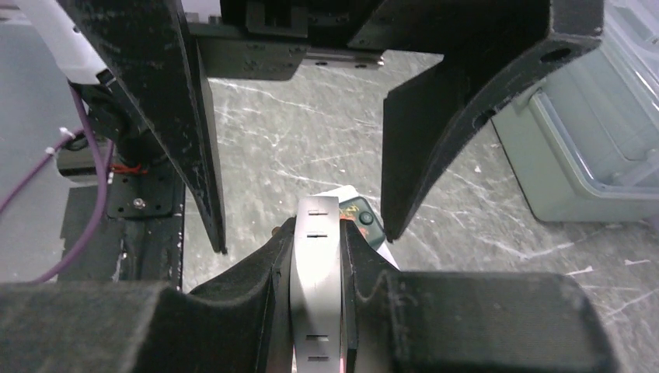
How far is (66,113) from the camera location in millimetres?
450

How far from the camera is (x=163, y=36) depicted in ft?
0.24

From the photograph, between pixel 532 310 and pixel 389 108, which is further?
pixel 389 108

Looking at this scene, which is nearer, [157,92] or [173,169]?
[157,92]

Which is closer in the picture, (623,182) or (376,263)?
(376,263)

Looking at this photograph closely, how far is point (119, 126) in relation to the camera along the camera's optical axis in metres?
0.33

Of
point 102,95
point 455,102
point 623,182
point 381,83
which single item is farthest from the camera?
point 381,83

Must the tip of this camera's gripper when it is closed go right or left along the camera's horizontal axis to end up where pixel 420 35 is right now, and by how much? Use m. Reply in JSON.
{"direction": "right", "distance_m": 0.034}

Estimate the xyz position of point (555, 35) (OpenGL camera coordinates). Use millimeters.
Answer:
(57, 39, -87)

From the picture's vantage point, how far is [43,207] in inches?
14.93

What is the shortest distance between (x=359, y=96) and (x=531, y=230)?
1.118 feet

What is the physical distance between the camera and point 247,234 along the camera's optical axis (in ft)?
1.35

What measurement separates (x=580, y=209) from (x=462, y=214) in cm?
15.3

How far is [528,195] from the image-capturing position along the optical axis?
51.1 cm

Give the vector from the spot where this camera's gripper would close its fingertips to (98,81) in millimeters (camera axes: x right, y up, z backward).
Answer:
(-210, 112, -154)

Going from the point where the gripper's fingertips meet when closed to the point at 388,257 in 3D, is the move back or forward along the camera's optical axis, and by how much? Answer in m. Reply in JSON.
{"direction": "forward", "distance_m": 0.278}

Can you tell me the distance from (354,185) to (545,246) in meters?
0.29

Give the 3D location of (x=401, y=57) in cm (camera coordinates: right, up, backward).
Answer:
(12.8, 24.8, -65.6)

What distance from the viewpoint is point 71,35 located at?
27.8 cm

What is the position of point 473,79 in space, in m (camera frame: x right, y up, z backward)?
(0.046, 0.035, -0.113)

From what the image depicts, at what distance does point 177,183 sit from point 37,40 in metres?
0.35

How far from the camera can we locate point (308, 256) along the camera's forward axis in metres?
0.11

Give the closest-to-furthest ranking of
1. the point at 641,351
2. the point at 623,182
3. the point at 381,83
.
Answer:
1. the point at 623,182
2. the point at 641,351
3. the point at 381,83

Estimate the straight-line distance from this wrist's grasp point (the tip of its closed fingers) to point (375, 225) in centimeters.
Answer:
21.1

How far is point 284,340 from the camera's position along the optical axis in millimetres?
95

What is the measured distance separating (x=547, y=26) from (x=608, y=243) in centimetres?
56.7

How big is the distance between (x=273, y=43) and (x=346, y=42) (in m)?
0.03
